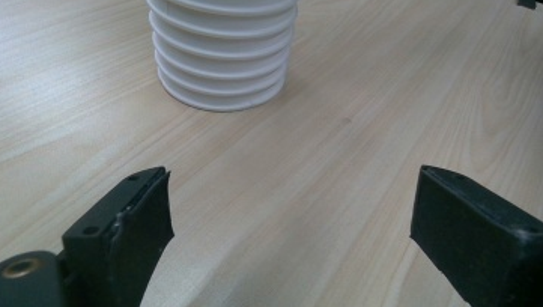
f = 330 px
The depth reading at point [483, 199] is 8 cm.
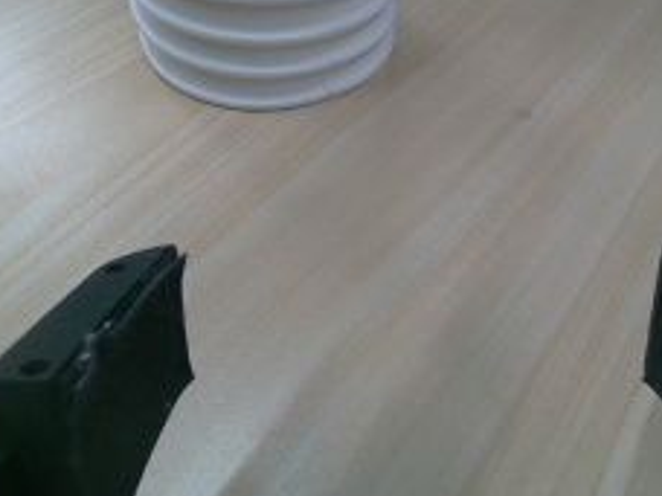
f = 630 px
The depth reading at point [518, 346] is 15 cm.
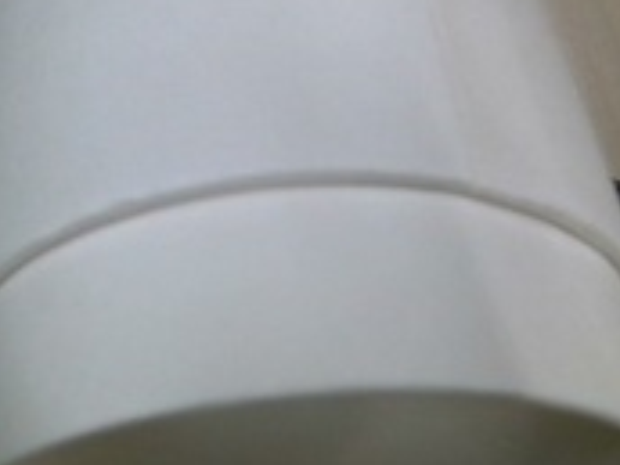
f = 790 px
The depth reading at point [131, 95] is 5 cm.
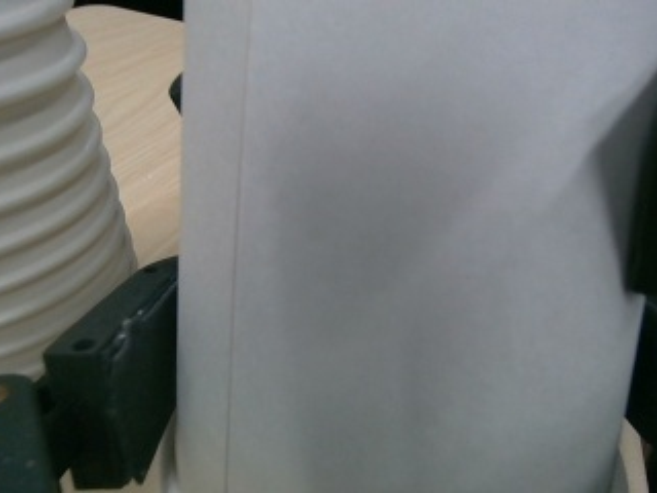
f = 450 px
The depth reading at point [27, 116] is 11 cm.
